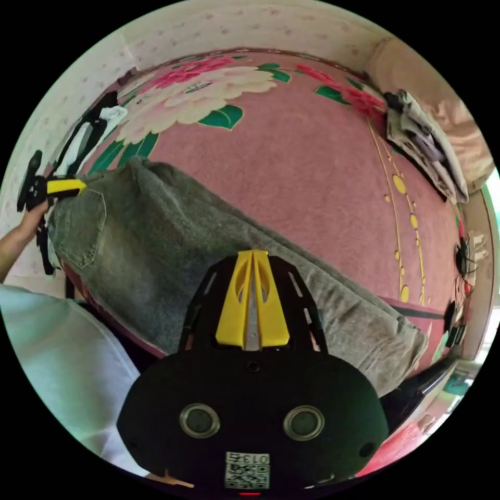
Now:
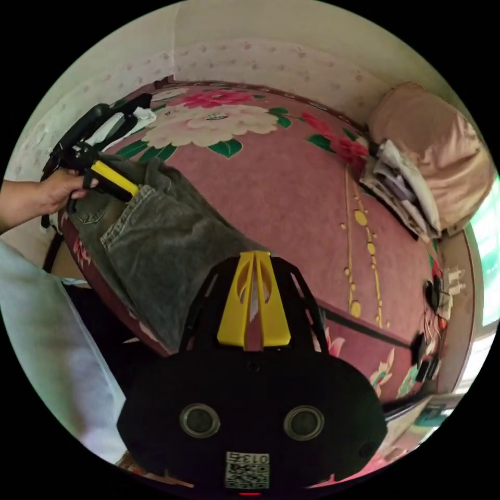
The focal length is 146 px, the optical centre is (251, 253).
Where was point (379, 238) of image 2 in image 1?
[418, 206]
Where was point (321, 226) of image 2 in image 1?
[367, 203]
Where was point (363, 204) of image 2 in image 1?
[397, 166]
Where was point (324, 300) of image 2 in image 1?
[377, 293]
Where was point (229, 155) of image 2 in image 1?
[230, 126]
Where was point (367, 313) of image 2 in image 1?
[414, 294]
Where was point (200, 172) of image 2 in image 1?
[199, 156]
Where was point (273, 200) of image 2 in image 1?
[306, 176]
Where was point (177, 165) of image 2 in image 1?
[166, 157]
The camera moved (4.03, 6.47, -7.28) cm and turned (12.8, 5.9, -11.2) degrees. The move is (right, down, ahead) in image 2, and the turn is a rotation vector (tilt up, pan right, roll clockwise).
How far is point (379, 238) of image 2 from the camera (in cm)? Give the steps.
Same point in image 1: (418, 206)
Lens distortion: too large to triangulate
Depth by eye ≈ 34.9 cm
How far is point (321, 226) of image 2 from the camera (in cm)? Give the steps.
Same point in image 1: (367, 203)
Lens distortion: too large to triangulate
Depth by eye ≈ 32.6 cm
